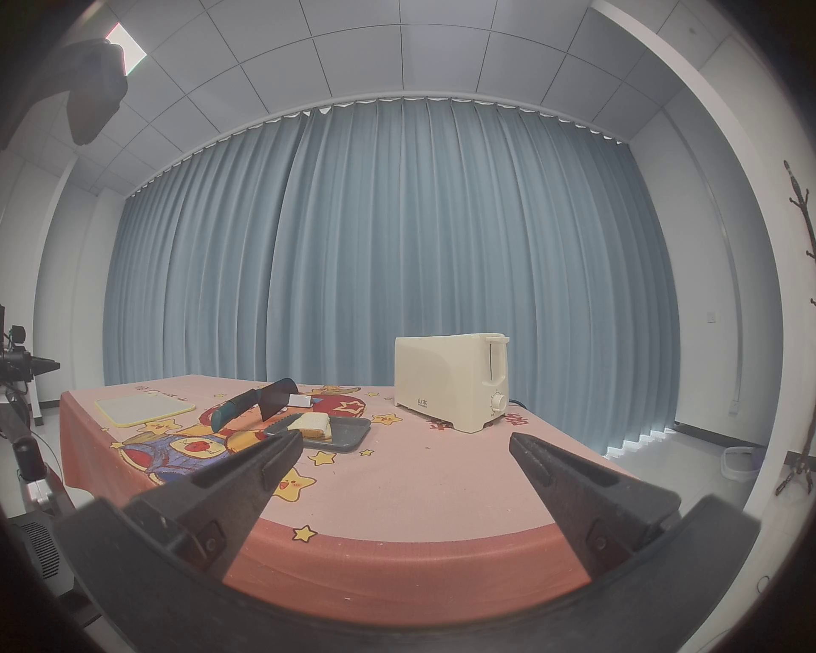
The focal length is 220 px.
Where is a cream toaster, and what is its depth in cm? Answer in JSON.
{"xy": [451, 381], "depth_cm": 35.5}
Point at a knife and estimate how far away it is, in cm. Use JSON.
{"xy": [252, 402], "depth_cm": 31.3}
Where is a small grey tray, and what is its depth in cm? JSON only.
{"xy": [347, 432], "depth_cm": 32.3}
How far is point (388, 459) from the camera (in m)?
0.254
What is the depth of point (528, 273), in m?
1.181
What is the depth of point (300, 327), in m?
1.191
